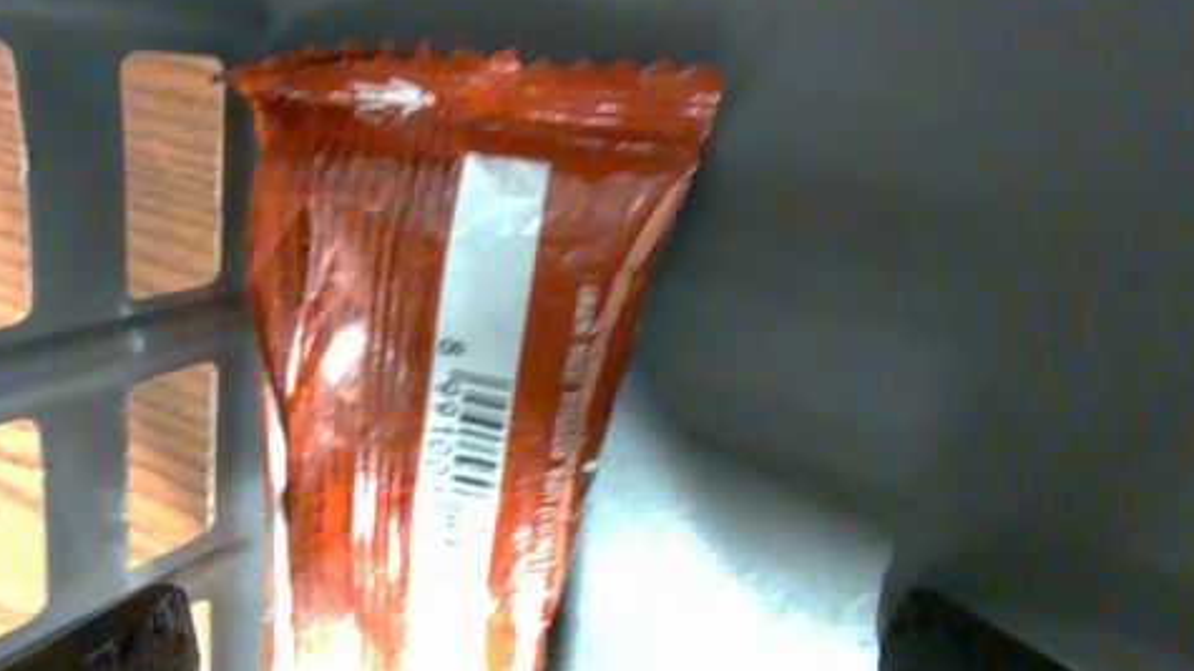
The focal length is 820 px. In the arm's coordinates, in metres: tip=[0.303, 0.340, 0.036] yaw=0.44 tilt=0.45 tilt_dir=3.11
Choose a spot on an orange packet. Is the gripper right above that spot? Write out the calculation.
Orange packet: pixel (471, 177)
Spot straight below the gripper: (549, 612)
Gap right in the image: about -0.009 m
Gap up in the image: about 0.052 m
Image right, in the arm's axes = (cos(yaw), sin(yaw)) = (cos(0.44), sin(0.44)) = (0.905, 0.426)
Image up, in the arm's axes = (-sin(yaw), cos(yaw)) = (-0.426, 0.905)
Move = gap right * image right + gap up * image up = -0.009 * (0.905, 0.426) + 0.052 * (-0.426, 0.905) = (-0.030, 0.043) m
New position = tip + move = (0.303, 0.340) + (-0.030, 0.043) = (0.273, 0.383) m
Distance to move = sqrt((-0.030)^2 + 0.043^2) = 0.052 m
Lined up (within 0.02 m)? 0.052 >= 0.02, so no
